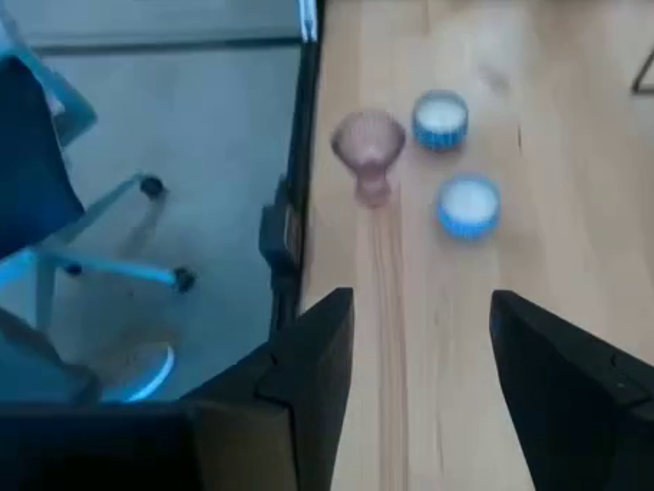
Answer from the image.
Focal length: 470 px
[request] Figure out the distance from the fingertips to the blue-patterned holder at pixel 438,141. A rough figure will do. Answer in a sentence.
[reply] The distance from the fingertips to the blue-patterned holder at pixel 438,141 is 0.41 metres.
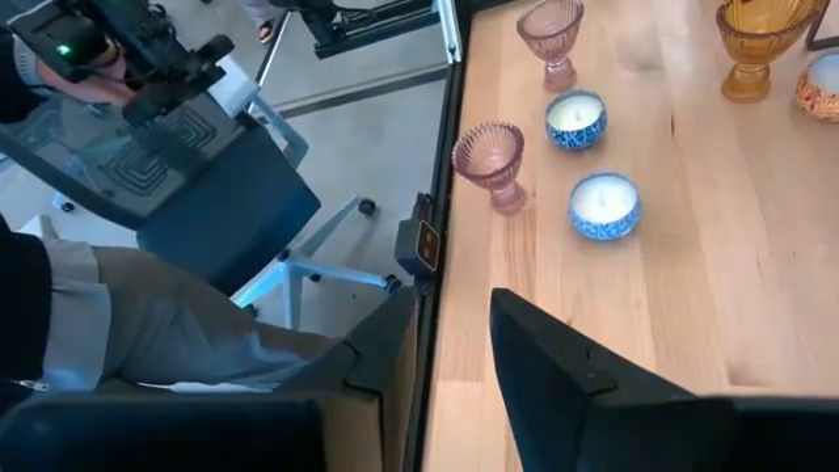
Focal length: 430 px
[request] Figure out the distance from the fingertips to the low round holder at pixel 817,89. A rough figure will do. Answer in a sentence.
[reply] The distance from the fingertips to the low round holder at pixel 817,89 is 0.44 metres.
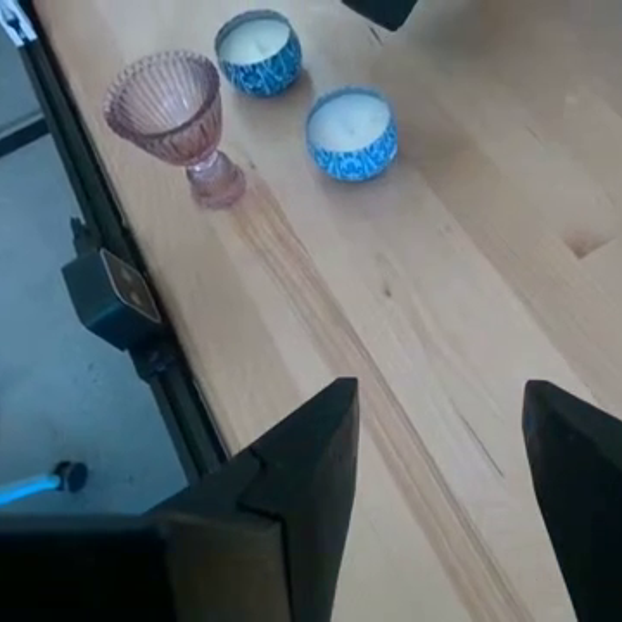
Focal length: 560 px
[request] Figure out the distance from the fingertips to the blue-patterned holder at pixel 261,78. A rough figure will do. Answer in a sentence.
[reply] The distance from the fingertips to the blue-patterned holder at pixel 261,78 is 0.37 metres.
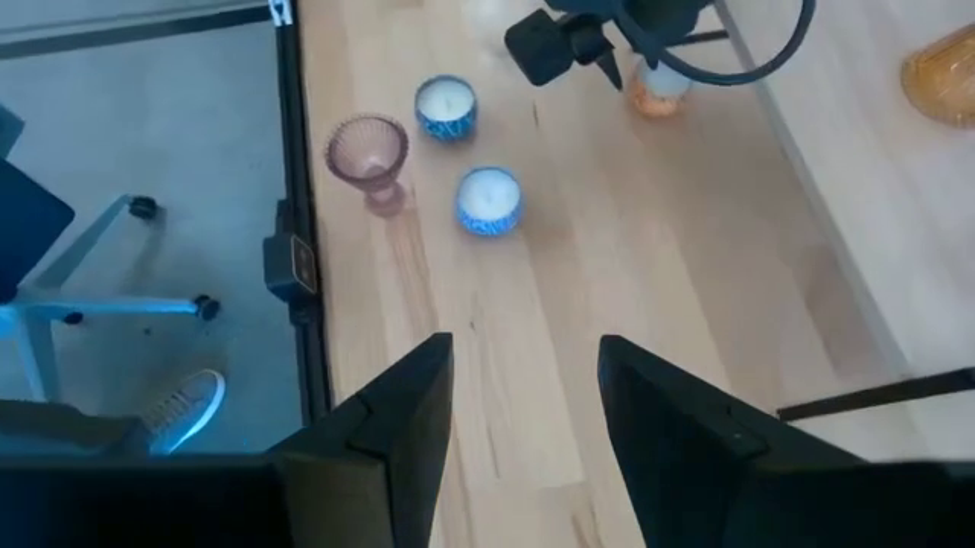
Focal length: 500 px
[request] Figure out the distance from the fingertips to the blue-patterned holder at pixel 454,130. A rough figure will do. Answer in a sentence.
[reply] The distance from the fingertips to the blue-patterned holder at pixel 454,130 is 0.41 metres.
